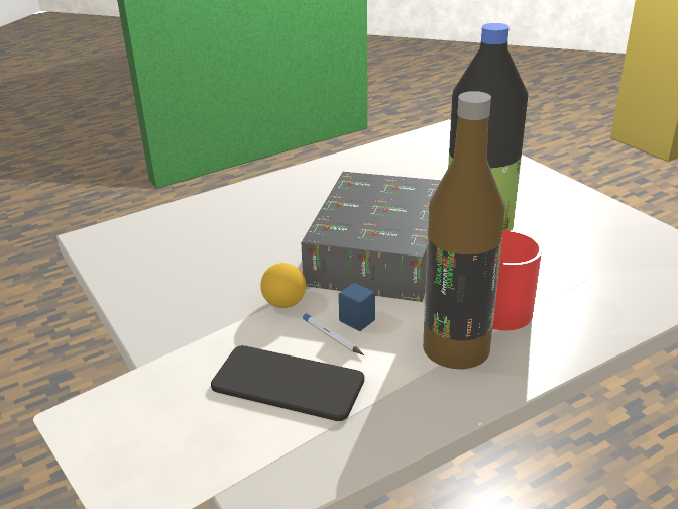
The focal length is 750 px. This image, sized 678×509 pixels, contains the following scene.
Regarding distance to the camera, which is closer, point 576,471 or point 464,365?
point 464,365

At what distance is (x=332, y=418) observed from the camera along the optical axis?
77.8cm

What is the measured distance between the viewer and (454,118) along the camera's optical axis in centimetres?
91.5

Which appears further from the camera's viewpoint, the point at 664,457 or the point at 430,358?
the point at 664,457

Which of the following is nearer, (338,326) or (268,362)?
(268,362)

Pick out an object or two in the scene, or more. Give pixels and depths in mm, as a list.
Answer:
- box (371, 235): 960 mm
- phone (290, 383): 818 mm
- pencil (332, 333): 890 mm
- ball (283, 285): 912 mm

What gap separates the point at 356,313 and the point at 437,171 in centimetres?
44.6

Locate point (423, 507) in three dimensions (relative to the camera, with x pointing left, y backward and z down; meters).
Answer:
(-0.159, -1.440, 0.479)

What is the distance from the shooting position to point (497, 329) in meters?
0.901

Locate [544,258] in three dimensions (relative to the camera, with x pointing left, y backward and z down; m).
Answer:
(-0.275, -1.030, 0.005)

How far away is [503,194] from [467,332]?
210 mm

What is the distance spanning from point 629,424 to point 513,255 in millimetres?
870

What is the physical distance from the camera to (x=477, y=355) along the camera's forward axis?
0.841 m

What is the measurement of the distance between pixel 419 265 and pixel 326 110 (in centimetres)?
198.8

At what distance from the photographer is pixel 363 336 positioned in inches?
35.28

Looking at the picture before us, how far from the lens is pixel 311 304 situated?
0.953 m

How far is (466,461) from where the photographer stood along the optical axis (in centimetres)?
153.6

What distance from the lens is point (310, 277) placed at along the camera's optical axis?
977 mm
